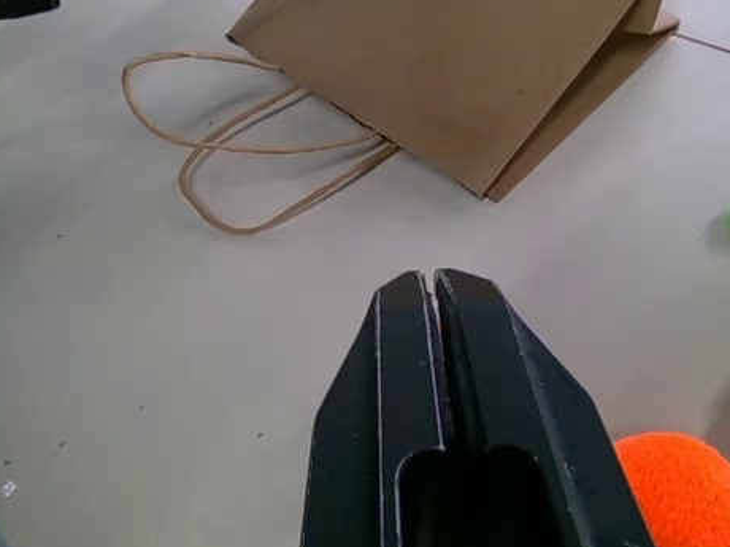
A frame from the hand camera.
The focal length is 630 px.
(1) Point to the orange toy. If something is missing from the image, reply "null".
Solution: (x=691, y=495)
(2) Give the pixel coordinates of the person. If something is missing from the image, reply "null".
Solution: null
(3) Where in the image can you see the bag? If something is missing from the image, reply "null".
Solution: (x=481, y=3)
